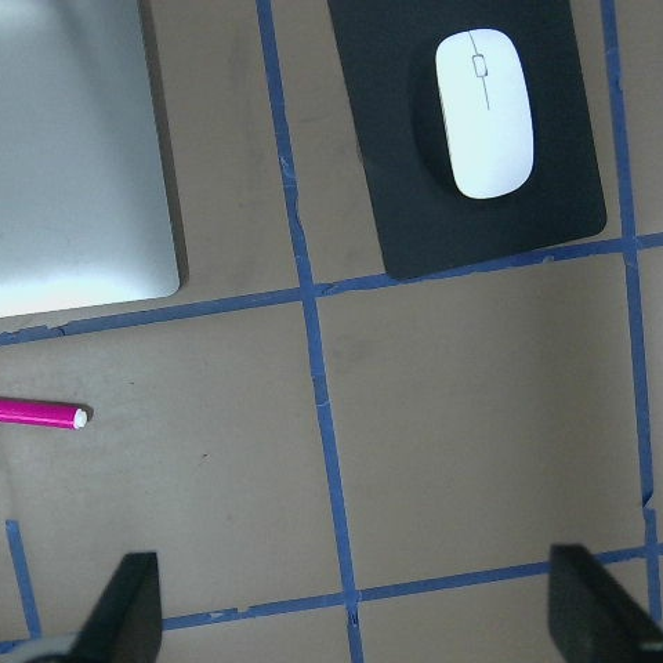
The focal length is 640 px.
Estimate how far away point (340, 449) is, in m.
0.482
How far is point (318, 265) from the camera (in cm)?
46.2
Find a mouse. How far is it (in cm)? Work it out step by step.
Location: (482, 83)
Edges: (473, 29), (500, 196)
Apparent span = √((500 - 473)² + (196 - 29)²) = 169 px
True span ≈ 11.2 cm
Depth = focal length × true span / apparent span = 640 × 11.2 / 169 = 42.4 cm
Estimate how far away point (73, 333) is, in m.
0.461
